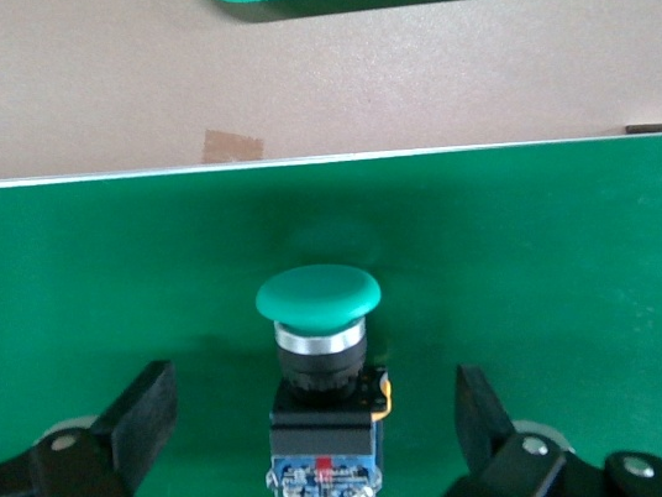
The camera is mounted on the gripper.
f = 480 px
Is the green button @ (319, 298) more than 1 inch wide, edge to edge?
Yes.
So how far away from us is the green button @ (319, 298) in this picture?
~0.146 metres.
